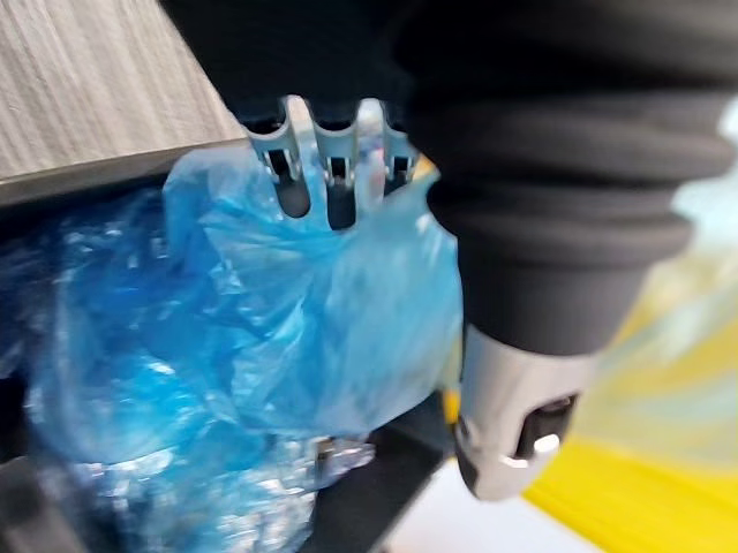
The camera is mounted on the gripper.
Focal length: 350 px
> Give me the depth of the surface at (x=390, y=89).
6.1 cm
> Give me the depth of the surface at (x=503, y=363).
9.1 cm
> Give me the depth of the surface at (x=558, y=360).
8.5 cm
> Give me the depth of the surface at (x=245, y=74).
6.6 cm
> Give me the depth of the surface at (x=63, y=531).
16.5 cm
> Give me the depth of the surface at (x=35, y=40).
37.4 cm
